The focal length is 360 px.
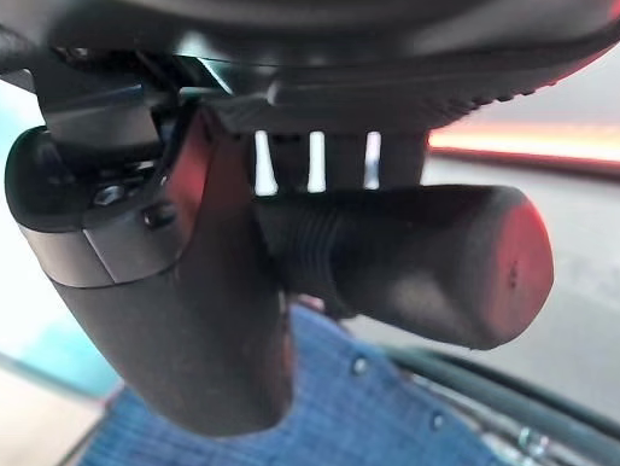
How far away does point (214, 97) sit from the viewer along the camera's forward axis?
63 millimetres

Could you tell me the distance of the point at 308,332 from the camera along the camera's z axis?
0.215 meters

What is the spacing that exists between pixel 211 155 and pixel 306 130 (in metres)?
0.022

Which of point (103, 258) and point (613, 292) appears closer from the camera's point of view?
point (103, 258)

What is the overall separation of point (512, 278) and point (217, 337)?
0.059 metres

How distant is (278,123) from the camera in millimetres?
73

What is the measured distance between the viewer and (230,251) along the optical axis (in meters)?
0.070

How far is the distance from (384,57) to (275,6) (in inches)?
0.64

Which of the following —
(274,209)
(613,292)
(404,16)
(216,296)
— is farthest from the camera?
(613,292)

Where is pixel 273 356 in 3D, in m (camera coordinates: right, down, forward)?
(-0.009, 0.029, 0.084)

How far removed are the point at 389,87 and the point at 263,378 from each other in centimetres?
6.5

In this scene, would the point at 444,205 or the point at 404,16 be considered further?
the point at 444,205

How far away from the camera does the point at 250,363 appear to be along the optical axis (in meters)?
0.077

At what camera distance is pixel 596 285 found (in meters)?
0.715

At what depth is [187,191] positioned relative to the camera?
6.0cm

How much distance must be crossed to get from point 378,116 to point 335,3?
0.026 m

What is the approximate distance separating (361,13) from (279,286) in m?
0.057

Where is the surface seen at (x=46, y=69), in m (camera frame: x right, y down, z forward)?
(-0.037, -0.023, 0.051)

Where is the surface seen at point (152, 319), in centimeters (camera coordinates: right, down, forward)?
(-2.8, 1.6, 6.3)

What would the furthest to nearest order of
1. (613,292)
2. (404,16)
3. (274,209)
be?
1. (613,292)
2. (274,209)
3. (404,16)

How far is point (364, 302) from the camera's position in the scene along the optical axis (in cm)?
7.7

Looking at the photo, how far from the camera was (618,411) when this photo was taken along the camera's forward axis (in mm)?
573

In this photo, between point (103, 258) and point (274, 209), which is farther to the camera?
point (274, 209)
